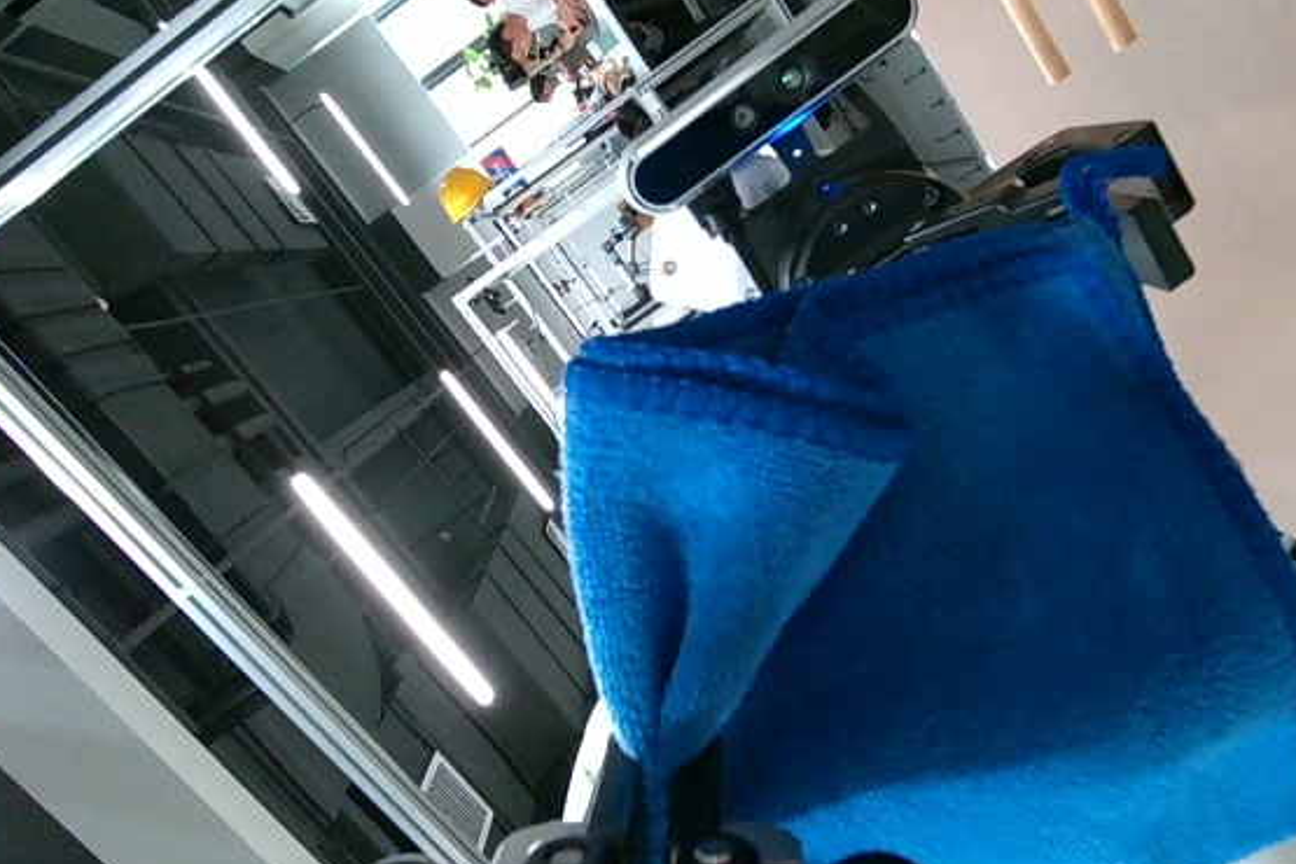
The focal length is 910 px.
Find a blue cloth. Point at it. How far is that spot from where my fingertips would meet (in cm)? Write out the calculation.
Where the fingertips would meet: at (663, 780), depth ≈ 16.4 cm
Blue cloth: at (916, 531), depth ≈ 15.4 cm
Forward = object depth − fingertip depth = 15.4 − 16.4 = -1.0 cm
Right of the fingertips ≈ 4.4 cm
Down from the fingertips ≈ -4.6 cm
Total distance = √(forward² + right² + down²) = √((-1.0)² + 4.4² + (-4.6)²) = 6.4 cm
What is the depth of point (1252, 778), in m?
0.15
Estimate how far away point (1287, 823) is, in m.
0.16
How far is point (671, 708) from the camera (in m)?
0.14
